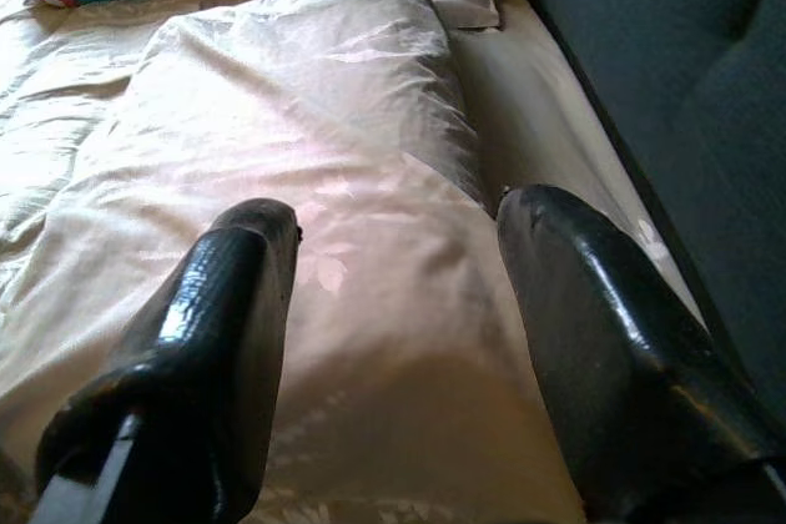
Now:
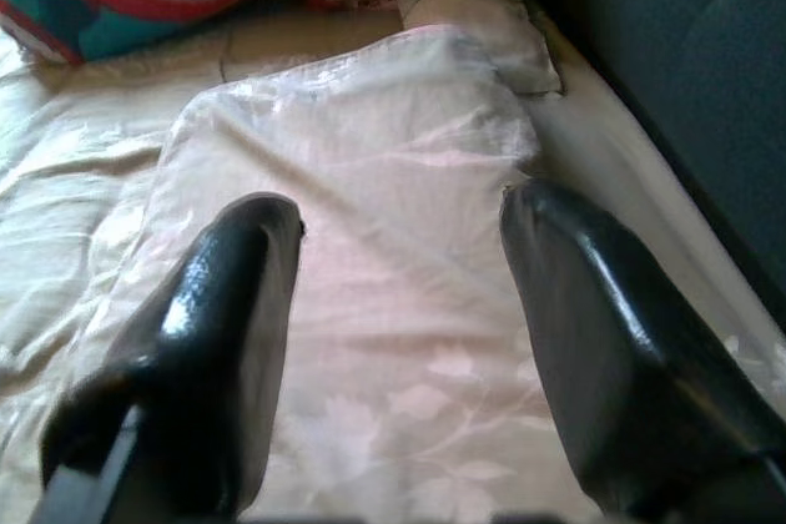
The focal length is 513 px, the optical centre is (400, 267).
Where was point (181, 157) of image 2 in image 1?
[151, 67]
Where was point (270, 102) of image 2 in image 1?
[229, 23]
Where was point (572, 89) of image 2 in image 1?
[508, 25]
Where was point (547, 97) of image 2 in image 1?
[485, 32]
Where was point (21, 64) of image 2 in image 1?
[22, 7]
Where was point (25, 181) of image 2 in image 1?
[23, 103]
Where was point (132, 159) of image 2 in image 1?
[117, 84]
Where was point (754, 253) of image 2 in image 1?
[629, 147]
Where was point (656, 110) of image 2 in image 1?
[570, 36]
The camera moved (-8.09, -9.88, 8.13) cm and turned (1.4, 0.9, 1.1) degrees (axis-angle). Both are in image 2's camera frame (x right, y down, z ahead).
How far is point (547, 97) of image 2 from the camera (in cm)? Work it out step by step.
Same point in image 1: (485, 32)
Lens distortion: small
With the camera's turn undone = (485, 32) rotated by (-1.4, -0.9, -1.1) degrees = (472, 46)
Disparity in x = 472 - 547 = -75 px
Pixels from centre = 472 - 400 = 72 px
Depth = (focal length * move right - pixels from centre * move ahead) / disparity = (513 * (-8.09) - 72 * 8.13) / (-75) = (-4150.17 - 585.36) / (-75) = -4735.53 / (-75) = 63.1 cm
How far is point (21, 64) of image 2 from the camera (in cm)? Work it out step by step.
Same point in image 1: (22, 7)
Lens distortion: small
With the camera's turn undone = (22, 7) rotated by (-1.4, -0.9, -1.1) degrees = (9, 27)
Disparity in y = 27 - 64 = -37 px
Pixels from centre = 27 - 267 = -240 px
Depth = (focal length * move down - pixels from centre * move ahead) / disparity = (513 * (-9.88) - (-240) * 8.13) / (-37) = (-5068.44 - (-1951.2)) / (-37) = -3117.24 / (-37) = 84.2 cm
